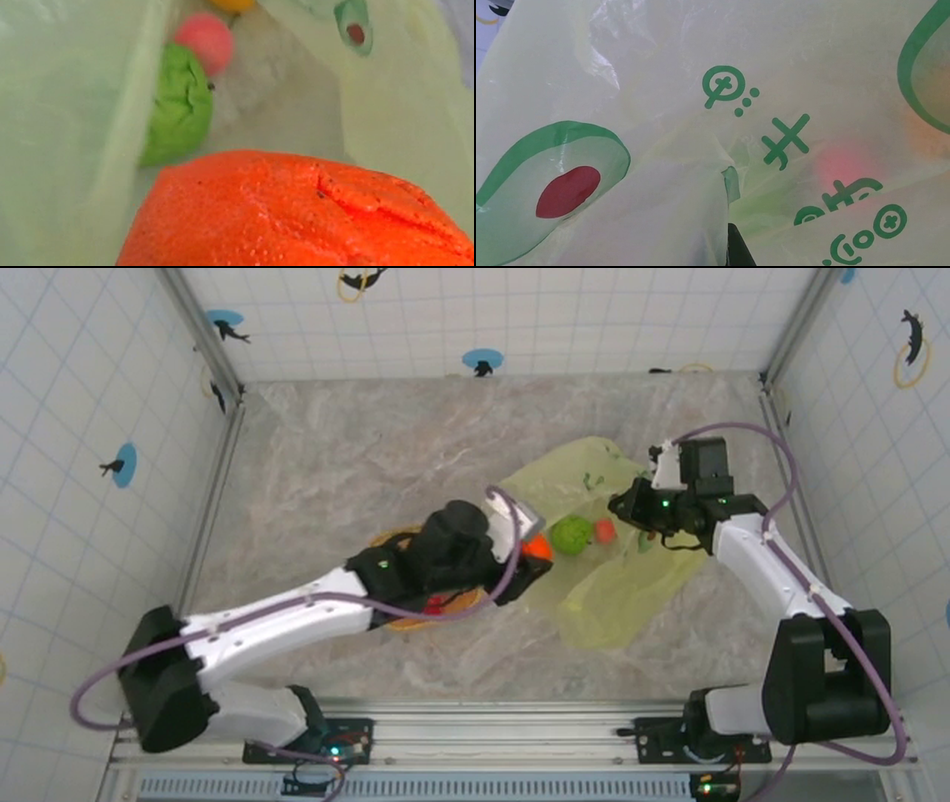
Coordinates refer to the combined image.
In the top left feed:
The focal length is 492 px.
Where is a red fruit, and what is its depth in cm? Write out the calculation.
Position in the image: (205, 42)
Endpoints: (187, 19), (229, 62)
Size in the image = √((229 - 187)² + (62 - 19)²) = 60 px
True size ≈ 4.0 cm
Distance = focal length × true size / size in the image = 492 × 4.0 / 60 = 32.8 cm
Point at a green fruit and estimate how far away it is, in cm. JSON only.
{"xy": [177, 105], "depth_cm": 27.3}
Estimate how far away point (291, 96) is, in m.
0.355
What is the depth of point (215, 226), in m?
0.069
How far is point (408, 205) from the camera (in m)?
0.081
